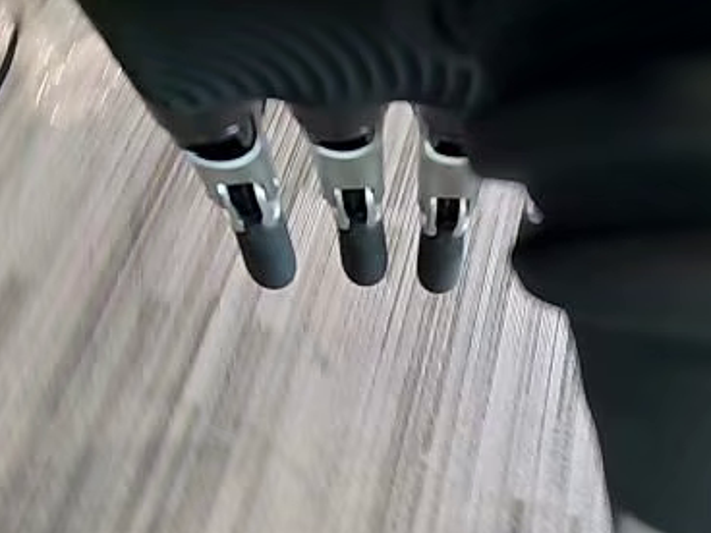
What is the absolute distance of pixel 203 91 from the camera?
0.09 m

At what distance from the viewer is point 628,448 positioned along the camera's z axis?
0.07 metres

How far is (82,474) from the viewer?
1.724 ft

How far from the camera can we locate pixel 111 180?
0.63m

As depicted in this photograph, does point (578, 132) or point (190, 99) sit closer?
point (578, 132)

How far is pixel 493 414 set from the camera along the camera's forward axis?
1.985ft

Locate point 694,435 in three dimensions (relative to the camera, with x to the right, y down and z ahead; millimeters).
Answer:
(39, 19, 62)

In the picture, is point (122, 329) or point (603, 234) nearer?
point (603, 234)

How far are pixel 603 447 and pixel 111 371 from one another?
55.6 centimetres

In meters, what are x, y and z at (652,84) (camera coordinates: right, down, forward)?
(0.027, -0.016, 0.054)

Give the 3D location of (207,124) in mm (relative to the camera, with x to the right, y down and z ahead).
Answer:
(-29, -27, 123)

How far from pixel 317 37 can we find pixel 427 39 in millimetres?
14

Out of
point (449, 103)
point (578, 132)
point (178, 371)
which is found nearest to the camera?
point (578, 132)

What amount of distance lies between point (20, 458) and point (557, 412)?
0.53 metres

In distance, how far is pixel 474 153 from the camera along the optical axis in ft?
0.23

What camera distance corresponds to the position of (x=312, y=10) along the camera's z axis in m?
0.07

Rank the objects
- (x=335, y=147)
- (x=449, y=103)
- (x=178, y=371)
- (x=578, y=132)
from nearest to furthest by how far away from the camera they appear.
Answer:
(x=578, y=132) < (x=449, y=103) < (x=335, y=147) < (x=178, y=371)

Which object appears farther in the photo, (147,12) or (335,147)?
(335,147)

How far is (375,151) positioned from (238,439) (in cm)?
45.0

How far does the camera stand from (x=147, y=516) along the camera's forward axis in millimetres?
514

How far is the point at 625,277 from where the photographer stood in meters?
0.06

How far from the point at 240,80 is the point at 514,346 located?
596 millimetres

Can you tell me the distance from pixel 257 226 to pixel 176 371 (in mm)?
435
